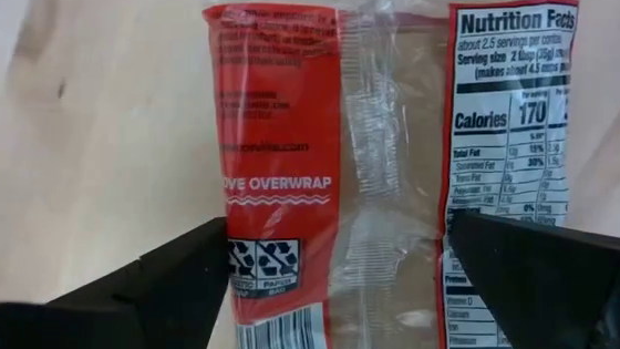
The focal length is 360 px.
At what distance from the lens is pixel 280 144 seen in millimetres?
99

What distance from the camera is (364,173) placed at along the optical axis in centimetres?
10.6

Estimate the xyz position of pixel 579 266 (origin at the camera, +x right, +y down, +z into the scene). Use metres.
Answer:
(0.050, 0.017, 0.066)

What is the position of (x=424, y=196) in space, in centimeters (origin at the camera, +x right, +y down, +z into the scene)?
(3.4, 0.7, 10.8)

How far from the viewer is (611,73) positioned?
10.5 centimetres

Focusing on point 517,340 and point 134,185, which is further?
point 134,185

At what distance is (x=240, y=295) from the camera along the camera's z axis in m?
0.103

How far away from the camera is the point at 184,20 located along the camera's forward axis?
0.113 meters

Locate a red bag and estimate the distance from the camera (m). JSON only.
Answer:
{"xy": [385, 165], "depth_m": 0.107}

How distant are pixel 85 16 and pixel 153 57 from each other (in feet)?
0.086

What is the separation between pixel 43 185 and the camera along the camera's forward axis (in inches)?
4.98

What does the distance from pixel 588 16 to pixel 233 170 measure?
0.112 m

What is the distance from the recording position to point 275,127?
0.098 metres

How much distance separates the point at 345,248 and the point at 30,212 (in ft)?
0.374

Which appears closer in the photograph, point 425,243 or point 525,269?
point 525,269

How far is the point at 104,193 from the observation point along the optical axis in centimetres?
12.5

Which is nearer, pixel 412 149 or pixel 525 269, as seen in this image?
pixel 525 269

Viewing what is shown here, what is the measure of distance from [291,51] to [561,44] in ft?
0.247
